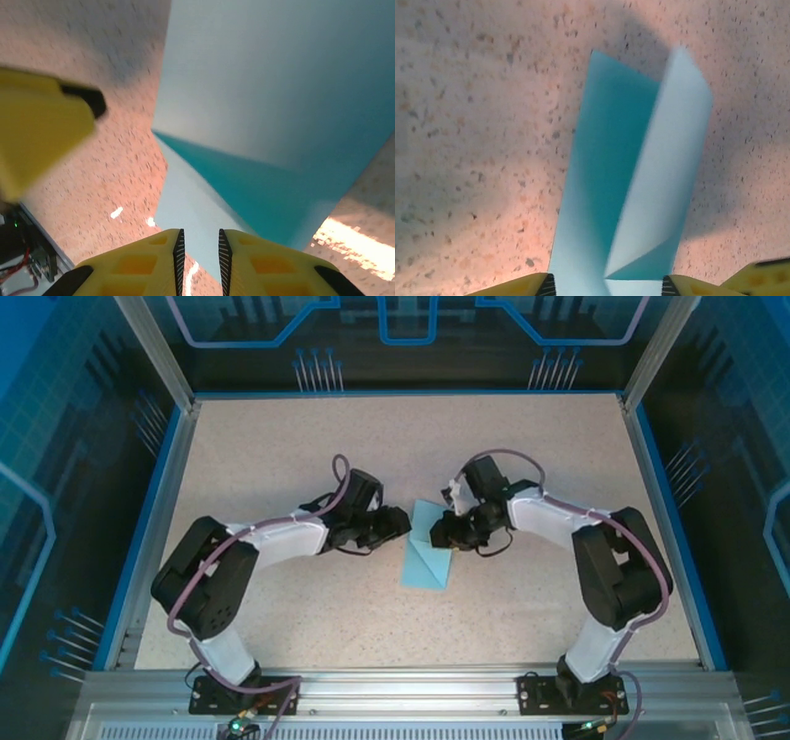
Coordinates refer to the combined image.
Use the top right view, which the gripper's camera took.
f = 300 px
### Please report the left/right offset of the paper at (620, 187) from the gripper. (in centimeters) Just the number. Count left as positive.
-0.6

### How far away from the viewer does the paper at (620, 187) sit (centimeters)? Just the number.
16.1

